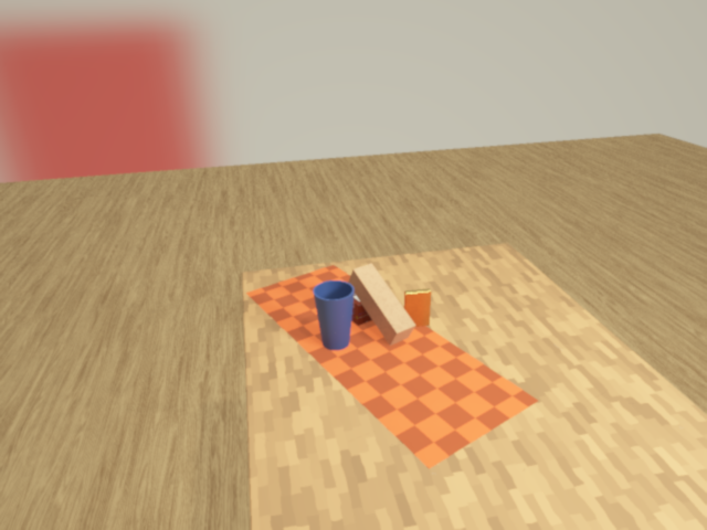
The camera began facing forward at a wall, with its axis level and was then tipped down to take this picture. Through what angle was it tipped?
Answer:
27°
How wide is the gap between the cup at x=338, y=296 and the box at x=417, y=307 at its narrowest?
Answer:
10 centimeters
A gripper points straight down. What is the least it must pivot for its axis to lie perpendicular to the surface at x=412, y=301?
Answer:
90°
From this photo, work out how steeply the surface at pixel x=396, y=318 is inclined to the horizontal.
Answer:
28°
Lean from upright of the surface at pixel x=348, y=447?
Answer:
90°
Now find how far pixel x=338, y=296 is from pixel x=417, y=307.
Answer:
15 centimeters
